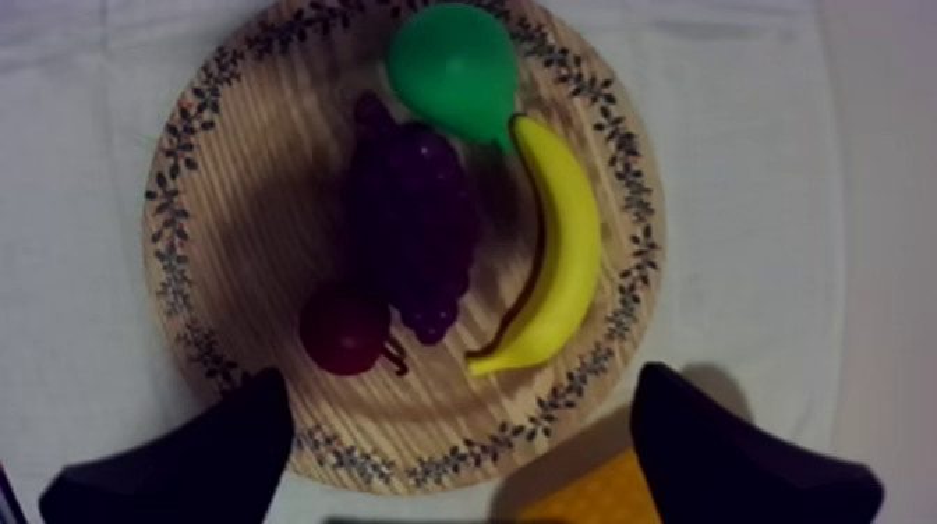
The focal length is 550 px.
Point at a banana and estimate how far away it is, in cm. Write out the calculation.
Position in the image: (565, 251)
Endpoints: (522, 367), (566, 144)
Size in pixels = √((566 - 522)² + (367 - 144)²) = 227 px
True size ≈ 12.7 cm
Distance = focal length × true size / size in pixels = 550 × 12.7 / 227 = 30.8 cm
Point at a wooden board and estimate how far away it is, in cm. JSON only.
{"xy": [181, 209], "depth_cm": 25.2}
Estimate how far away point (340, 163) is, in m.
0.282
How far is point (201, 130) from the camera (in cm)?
25.1
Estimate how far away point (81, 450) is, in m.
0.251
